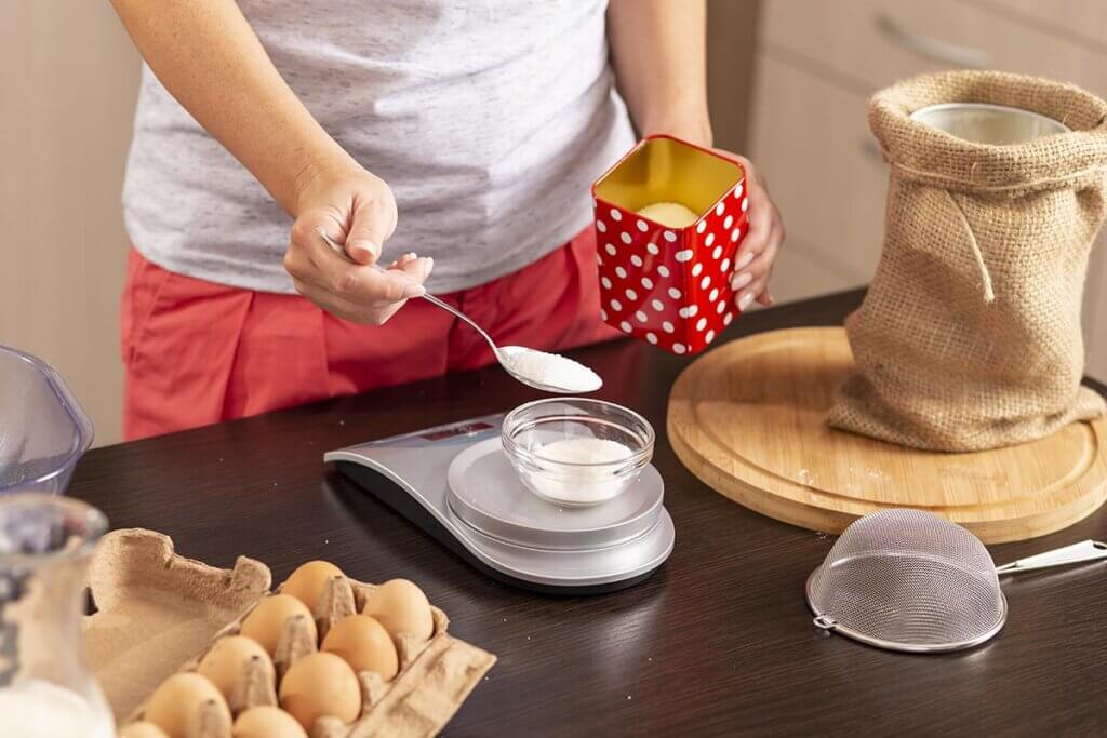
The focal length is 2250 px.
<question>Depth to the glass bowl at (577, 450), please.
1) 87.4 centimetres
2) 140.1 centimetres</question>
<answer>2)</answer>
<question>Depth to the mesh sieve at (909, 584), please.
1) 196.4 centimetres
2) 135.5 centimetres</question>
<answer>2)</answer>
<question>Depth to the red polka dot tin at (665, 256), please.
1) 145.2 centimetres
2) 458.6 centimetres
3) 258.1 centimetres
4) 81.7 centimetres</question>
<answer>1)</answer>
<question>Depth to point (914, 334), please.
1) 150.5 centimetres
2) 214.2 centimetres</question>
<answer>1)</answer>
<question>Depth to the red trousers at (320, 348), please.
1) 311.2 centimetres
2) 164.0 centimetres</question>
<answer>2)</answer>
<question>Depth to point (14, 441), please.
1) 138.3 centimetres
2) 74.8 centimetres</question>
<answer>1)</answer>
